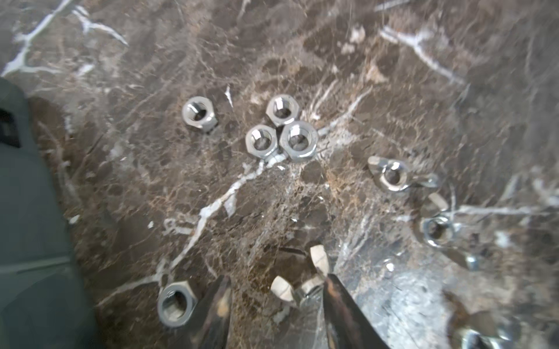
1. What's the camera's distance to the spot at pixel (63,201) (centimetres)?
14.0 cm
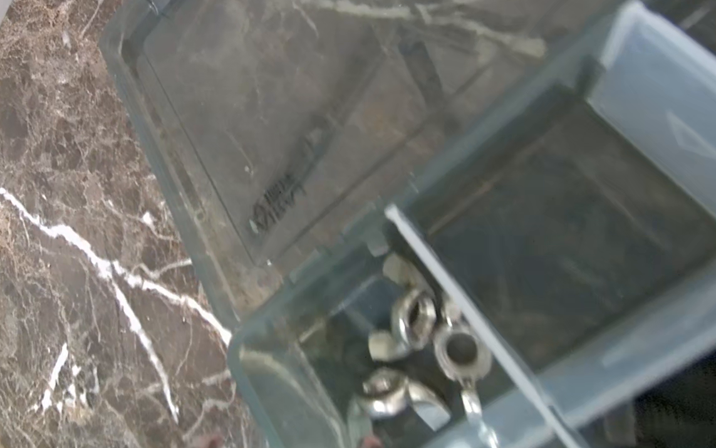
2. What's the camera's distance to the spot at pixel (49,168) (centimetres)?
24.9 cm
